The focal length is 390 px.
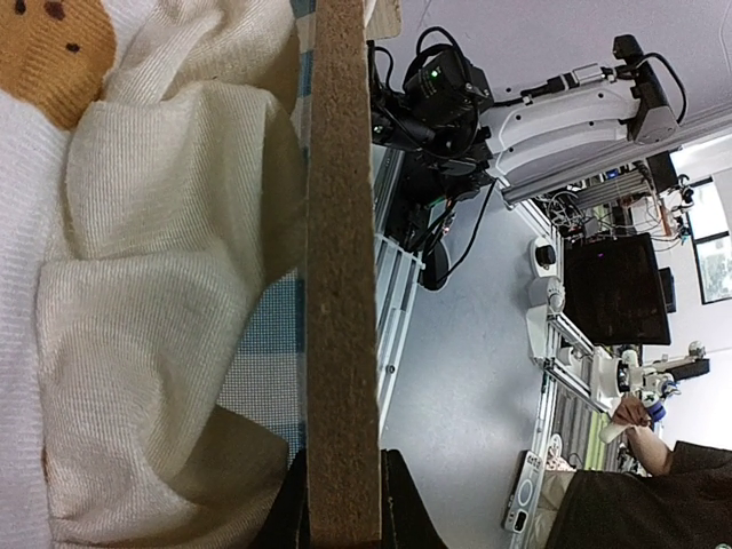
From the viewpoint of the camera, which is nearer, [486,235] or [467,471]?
[467,471]

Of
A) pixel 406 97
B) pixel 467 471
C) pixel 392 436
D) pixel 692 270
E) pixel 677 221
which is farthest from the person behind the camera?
pixel 692 270

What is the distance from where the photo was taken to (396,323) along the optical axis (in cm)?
53.0

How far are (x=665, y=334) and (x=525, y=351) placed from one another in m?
0.985

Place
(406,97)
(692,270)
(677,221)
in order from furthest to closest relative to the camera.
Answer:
1. (692,270)
2. (677,221)
3. (406,97)

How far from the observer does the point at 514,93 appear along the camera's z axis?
0.361 meters

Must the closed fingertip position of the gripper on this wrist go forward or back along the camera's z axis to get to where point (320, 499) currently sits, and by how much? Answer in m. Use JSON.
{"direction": "back", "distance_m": 0.034}

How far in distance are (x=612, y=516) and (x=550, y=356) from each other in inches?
16.74

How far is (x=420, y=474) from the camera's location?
1.639 feet

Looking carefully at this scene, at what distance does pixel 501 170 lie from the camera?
0.461 m

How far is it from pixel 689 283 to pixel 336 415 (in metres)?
4.109

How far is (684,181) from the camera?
2186 mm

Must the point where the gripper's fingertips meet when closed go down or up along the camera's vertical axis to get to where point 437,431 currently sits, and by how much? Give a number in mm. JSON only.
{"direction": "down", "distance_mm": 192}

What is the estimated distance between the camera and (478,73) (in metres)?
0.313

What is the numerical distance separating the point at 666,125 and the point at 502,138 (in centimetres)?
19.1

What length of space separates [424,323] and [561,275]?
527 mm

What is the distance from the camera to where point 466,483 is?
0.552 meters

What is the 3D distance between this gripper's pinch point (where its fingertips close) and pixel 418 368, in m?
0.464

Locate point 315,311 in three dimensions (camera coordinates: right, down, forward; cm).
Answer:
(-0.7, 0.7, 6.4)

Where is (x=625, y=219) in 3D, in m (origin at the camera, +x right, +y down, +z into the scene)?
(2.200, -0.398, 2.637)

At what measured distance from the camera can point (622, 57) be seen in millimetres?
300

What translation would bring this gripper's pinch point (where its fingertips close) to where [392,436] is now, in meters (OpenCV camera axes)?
(0.050, 0.173, 0.394)

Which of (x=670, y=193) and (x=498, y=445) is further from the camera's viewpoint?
(x=670, y=193)

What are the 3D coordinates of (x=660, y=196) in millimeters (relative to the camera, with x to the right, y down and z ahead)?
(2273, -534, 2249)

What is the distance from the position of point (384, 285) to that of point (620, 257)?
138.4cm

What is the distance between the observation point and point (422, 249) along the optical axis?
0.594 m

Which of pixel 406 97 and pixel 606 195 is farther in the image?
pixel 606 195
